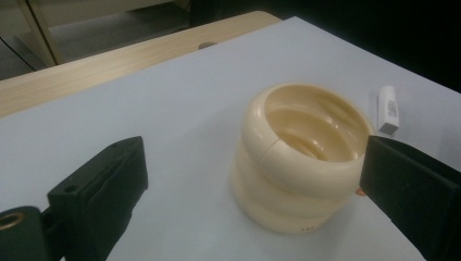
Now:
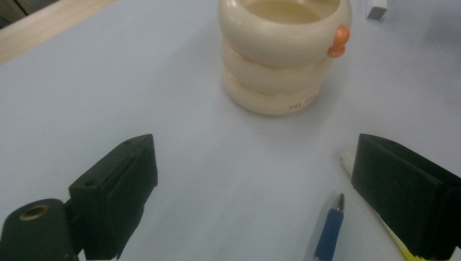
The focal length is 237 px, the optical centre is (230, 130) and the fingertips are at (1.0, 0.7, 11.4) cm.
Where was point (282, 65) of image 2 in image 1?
[299, 193]
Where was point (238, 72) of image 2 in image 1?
[251, 184]
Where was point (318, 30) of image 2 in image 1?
[344, 168]
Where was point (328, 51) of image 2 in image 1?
[357, 191]
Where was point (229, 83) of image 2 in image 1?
[239, 188]
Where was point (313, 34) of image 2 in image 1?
[339, 170]
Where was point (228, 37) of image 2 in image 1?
[250, 152]
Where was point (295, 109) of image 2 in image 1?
[306, 231]
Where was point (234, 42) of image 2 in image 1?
[255, 160]
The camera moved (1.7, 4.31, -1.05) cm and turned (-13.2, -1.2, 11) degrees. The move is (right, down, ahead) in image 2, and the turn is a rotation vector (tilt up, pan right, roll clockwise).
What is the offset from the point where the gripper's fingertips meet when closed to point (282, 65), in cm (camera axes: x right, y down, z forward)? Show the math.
Same point in image 1: (299, 193)
Lens distortion: small
With the camera's turn undone = (299, 193) rotated by (13.2, 1.2, -11) degrees = (308, 123)
Parallax in y = 123 - 65 = 58 px
Pixels from centre = 123 - 130 = -7 px
Depth = (focal length * move down - pixels from centre * move ahead) / parallax = (237 * 4.31 - (-7) * (-1.05)) / 58 = (1021.47 - 7.35) / 58 = 1014.12 / 58 = 17.5 cm
Right of the camera = (x - centre x) * depth / focal length = (282 - 230) * 17.5 / 237 = 3.8 cm
Down from the camera = (y - centre y) * depth / focal length = (65 - 130) * 17.5 / 237 = -4.8 cm
From the fingertips = (right, down, depth) - fingertips = (3.8, -4.8, 17.5) - (1.0, 0.7, 11.4) = (2.8, -5.5, 6.1) cm
Would the fingertips close on that exact spot? no
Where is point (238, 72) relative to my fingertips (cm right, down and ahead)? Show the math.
Same point in image 1: (251, 184)
Lens distortion: small
With the camera's turn undone = (251, 184) rotated by (13.2, 1.2, -11) degrees = (260, 124)
Parallax in y = 124 - 72 = 52 px
Pixels from centre = 124 - 130 = -6 px
Depth = (focal length * move down - pixels from centre * move ahead) / parallax = (237 * 4.31 - (-6) * (-1.05)) / 52 = (1021.47 - 6.3) / 52 = 1015.17 / 52 = 19.5 cm
Right of the camera = (x - centre x) * depth / focal length = (238 - 230) * 19.5 / 237 = 0.7 cm
Down from the camera = (y - centre y) * depth / focal length = (72 - 130) * 19.5 / 237 = -4.8 cm
From the fingertips = (right, down, depth) - fingertips = (0.7, -4.8, 19.5) - (1.0, 0.7, 11.4) = (-0.3, -5.5, 8.1) cm
Would the fingertips close on that exact spot? no
